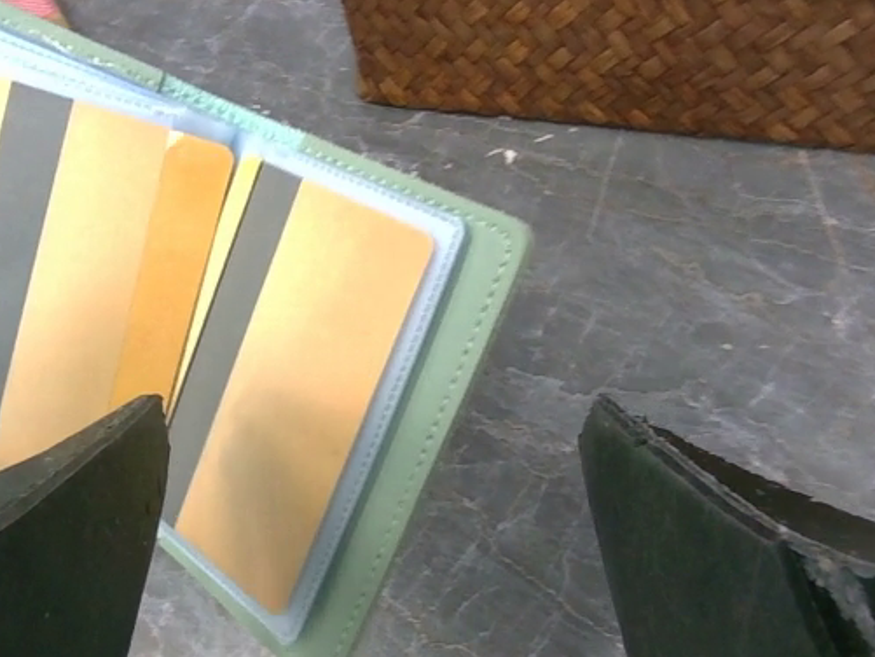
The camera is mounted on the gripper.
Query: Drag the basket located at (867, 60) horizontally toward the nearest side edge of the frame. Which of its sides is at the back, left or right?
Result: left
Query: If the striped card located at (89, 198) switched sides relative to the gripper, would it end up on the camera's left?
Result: no
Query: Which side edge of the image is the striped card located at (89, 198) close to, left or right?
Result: left
